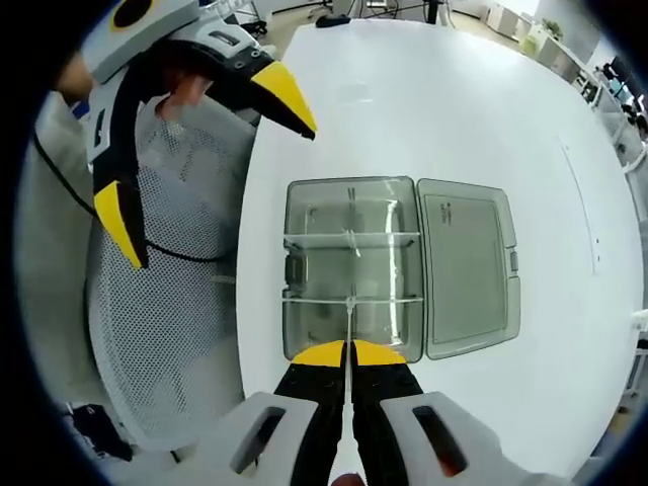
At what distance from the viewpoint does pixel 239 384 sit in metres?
0.224

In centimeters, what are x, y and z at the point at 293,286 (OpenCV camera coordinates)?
(-4.1, 3.4, 17.9)

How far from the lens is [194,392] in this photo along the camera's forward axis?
16.0 cm

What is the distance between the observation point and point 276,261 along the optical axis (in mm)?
226

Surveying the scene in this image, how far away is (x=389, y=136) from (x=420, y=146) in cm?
4.2

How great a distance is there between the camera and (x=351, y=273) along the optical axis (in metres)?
0.214

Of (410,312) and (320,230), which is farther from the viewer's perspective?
(320,230)

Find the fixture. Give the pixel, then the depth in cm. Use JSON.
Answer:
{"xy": [350, 266], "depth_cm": 21.6}

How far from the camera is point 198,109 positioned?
19.2cm

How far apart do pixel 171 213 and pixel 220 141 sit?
0.395ft

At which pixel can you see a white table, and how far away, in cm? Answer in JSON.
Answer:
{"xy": [456, 123], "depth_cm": 24.0}

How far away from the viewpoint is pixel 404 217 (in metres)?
0.215

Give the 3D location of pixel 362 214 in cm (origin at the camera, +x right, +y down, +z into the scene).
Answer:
(2.4, -3.5, 22.4)

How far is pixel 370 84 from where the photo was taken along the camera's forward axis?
0.270 m

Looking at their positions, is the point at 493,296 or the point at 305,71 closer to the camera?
the point at 493,296

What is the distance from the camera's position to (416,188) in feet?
0.602

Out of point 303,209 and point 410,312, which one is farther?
point 303,209

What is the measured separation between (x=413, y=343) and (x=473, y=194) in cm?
16.1

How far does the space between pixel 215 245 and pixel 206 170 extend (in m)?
0.100
